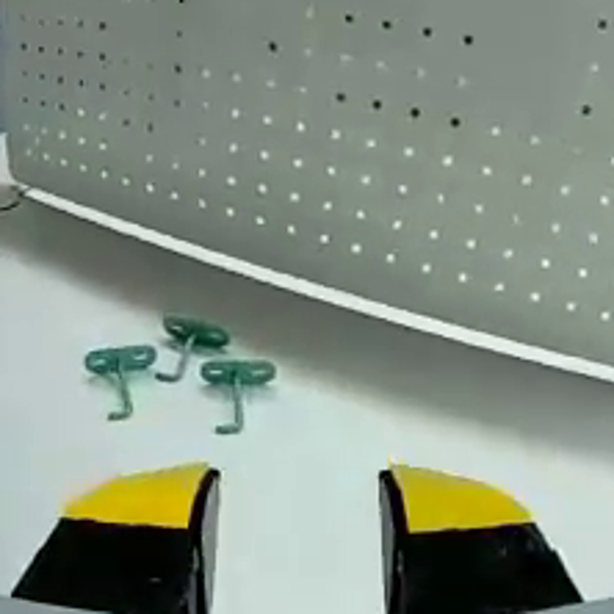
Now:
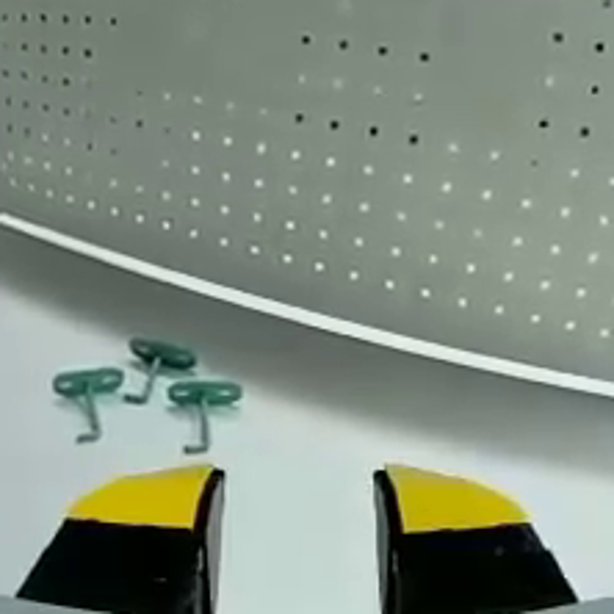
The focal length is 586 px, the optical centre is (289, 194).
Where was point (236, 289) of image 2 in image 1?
[272, 269]
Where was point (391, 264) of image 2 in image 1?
[428, 247]
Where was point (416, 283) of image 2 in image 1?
[453, 267]
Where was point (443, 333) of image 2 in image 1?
[480, 319]
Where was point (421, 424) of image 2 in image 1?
[454, 412]
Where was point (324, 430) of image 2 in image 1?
[357, 413]
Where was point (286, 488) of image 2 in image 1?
[317, 470]
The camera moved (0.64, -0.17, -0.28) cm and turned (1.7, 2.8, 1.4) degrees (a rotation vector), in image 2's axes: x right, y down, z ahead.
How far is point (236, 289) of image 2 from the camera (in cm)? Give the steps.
In image 1: (272, 269)
Lens distortion: small
Without the rotation = (272, 269) rotated by (-1.7, -2.8, -1.4) degrees = (245, 288)
Shift in x = 245 − 236 = 9 px, too small to triangulate
Estimated depth ≈ 45.0 cm
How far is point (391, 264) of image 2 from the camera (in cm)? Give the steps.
In image 1: (428, 247)
Lens distortion: small
Without the rotation = (428, 247) rotated by (-1.7, -2.8, -1.4) degrees = (400, 261)
Shift in x = 400 − 391 = 9 px, too small to triangulate
Estimated depth ≈ 39.2 cm
